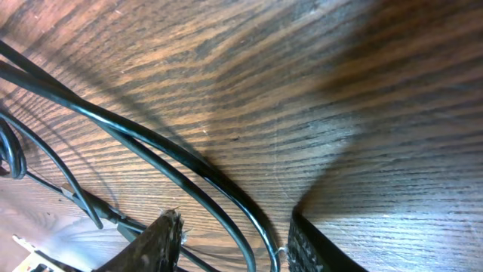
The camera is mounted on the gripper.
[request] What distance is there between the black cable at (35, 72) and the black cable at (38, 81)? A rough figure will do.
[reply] Best guess: 1 cm.
